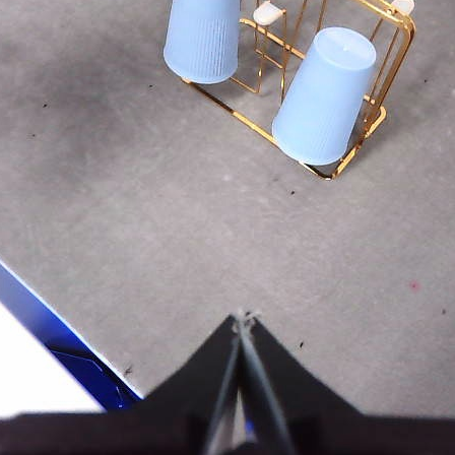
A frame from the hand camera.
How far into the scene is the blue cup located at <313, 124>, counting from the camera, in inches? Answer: 16.4 inches
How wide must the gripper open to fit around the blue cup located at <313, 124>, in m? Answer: 0.064 meters
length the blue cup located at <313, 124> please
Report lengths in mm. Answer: 124 millimeters
